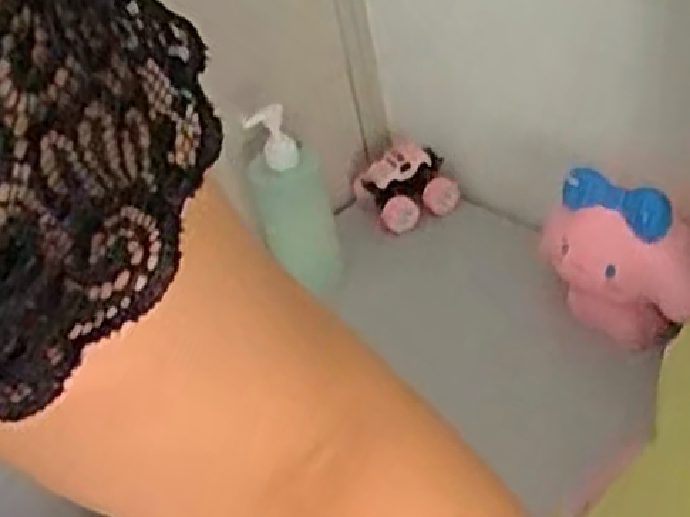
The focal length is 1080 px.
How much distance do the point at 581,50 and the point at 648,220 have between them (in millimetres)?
188

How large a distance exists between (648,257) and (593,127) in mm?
186

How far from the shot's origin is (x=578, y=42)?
990mm

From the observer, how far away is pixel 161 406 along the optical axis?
308 millimetres

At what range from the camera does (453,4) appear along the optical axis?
1049 millimetres

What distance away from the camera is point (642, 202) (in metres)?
0.904

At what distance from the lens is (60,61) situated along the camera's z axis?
0.678ft

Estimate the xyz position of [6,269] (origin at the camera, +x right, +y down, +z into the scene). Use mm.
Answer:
(-66, 2, 215)

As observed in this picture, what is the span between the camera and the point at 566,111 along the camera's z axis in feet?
3.448

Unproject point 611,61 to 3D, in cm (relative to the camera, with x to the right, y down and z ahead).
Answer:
(24.9, -18.3, 98.5)

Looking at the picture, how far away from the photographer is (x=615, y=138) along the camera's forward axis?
1.042 m

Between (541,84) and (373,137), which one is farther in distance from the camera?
(373,137)

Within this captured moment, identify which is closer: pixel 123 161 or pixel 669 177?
pixel 123 161

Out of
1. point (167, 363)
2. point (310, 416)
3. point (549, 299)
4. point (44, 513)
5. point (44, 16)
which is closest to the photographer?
point (44, 16)

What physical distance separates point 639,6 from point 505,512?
667mm

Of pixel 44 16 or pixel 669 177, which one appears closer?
pixel 44 16

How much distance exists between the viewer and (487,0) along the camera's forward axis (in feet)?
3.348

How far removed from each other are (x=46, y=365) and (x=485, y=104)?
907mm

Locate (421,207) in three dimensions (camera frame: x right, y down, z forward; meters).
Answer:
(0.084, -0.056, 1.164)

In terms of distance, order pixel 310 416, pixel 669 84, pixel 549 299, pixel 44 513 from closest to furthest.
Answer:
pixel 310 416, pixel 669 84, pixel 549 299, pixel 44 513

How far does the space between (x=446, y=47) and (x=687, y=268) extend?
1.153ft

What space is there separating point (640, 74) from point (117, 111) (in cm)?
83.9

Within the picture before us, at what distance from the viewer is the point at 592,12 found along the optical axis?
0.954m
